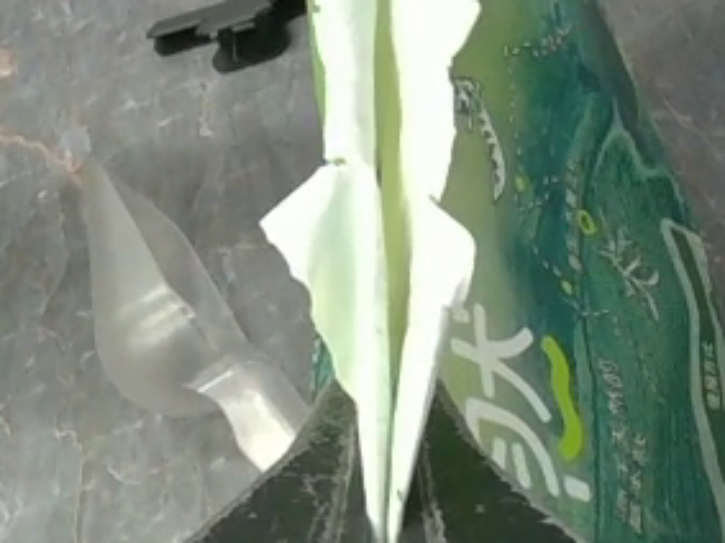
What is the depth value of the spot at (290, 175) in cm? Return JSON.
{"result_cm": 44.4}

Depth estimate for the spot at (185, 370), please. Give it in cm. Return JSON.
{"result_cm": 35.8}

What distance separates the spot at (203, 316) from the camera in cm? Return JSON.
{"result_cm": 37.1}

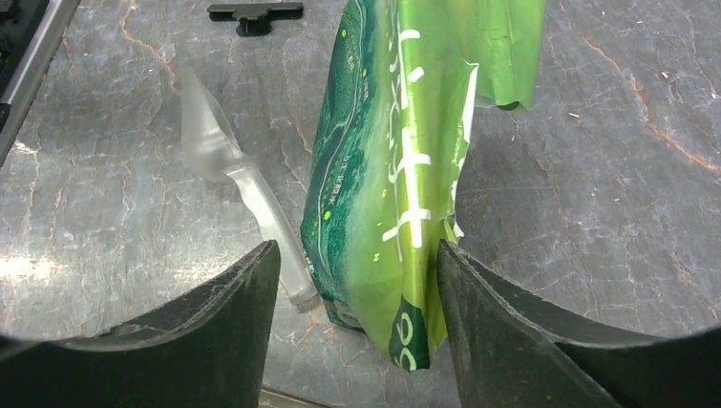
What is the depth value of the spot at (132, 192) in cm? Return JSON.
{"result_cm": 35.8}

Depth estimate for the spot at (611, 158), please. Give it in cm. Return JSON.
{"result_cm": 35.9}

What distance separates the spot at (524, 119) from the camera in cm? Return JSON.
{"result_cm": 37.8}

